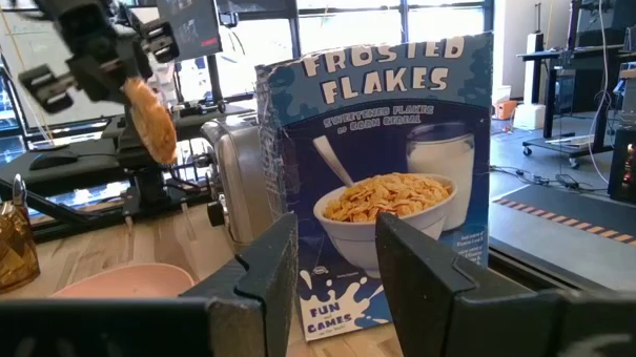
Please say which is closer to the gripper's fingertips: the box at [389, 103] or the pink plate at [148, 279].
Answer: The box.
Left or right: which lateral move takes the gripper away from the bowl at [352, 235]?
Answer: Left.
Considering only the image's vertical axis, to reach the bowl at [352, 235], which way does the box at [389, 103] need to move?
Answer: Down.
What is the depth of the pink plate at [148, 279] relative to the bowl at [352, 235], as seen from the camera: closer or farther?
Answer: Farther.
